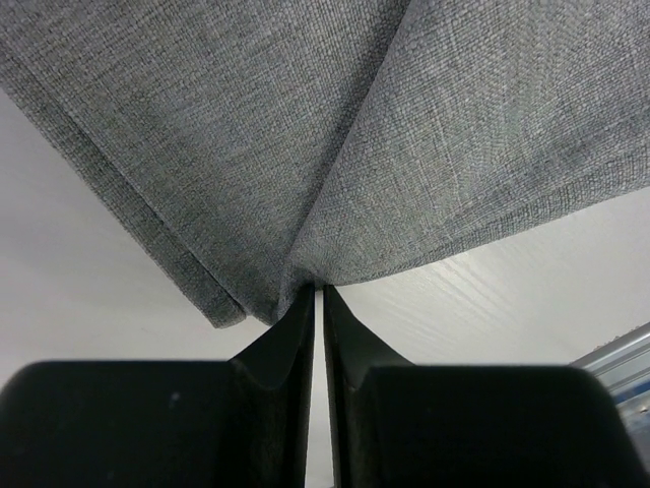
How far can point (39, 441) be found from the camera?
0.099ft

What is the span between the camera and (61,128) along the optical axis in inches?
3.76

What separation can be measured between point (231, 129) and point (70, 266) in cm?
7.4

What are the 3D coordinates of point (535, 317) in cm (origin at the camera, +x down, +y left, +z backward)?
(3.3, -9.7, -18.4)

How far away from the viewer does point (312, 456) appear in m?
0.256

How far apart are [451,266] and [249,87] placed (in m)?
0.098

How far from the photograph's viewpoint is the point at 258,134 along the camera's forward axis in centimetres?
10.4

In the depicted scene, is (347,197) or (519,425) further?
(347,197)

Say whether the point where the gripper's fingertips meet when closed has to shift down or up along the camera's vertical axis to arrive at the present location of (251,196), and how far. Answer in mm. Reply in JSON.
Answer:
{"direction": "up", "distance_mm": 33}

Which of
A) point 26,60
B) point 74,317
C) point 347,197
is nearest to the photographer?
point 26,60

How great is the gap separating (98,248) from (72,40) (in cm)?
6.3

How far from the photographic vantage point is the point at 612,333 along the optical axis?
20.4cm

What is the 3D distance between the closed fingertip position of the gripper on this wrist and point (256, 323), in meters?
0.029

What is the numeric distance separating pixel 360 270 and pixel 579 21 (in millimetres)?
90

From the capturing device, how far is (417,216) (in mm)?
123

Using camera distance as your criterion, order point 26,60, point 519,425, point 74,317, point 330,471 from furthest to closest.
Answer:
point 330,471
point 74,317
point 26,60
point 519,425

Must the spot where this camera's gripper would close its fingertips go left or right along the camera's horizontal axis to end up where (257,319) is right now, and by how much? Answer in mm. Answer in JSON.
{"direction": "left", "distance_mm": 24}

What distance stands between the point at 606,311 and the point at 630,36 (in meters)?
0.138

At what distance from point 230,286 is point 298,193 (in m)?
0.041

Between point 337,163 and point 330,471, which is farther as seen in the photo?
point 330,471

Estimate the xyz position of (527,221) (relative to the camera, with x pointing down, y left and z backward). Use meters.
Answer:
(-0.008, -0.063, -0.124)

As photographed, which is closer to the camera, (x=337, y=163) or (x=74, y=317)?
(x=337, y=163)

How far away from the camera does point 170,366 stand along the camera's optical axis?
0.113 feet

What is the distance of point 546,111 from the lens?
0.349ft

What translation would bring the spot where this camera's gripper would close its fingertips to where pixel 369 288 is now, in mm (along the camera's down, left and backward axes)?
(-2, -20, -4)

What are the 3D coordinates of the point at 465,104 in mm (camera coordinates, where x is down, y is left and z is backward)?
(-36, -35, -101)

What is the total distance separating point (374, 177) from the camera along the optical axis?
0.112 meters
